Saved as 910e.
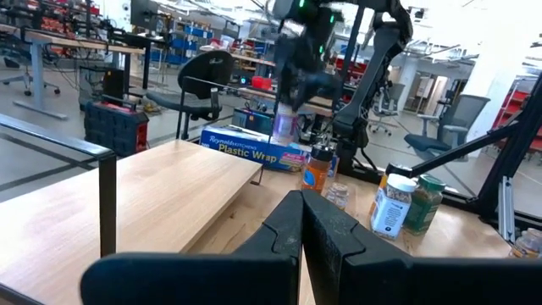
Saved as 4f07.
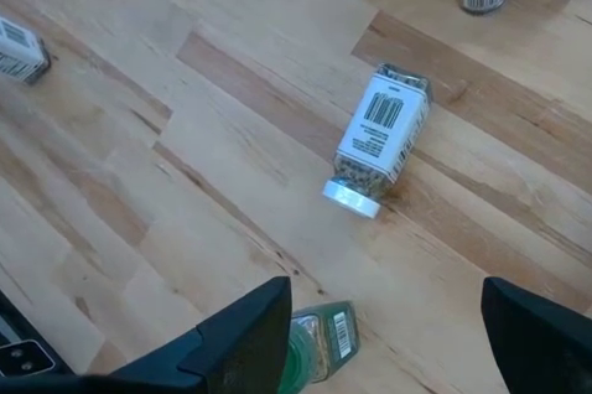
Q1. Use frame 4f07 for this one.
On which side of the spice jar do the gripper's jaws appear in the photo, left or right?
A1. Left.

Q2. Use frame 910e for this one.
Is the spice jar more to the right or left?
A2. Right.

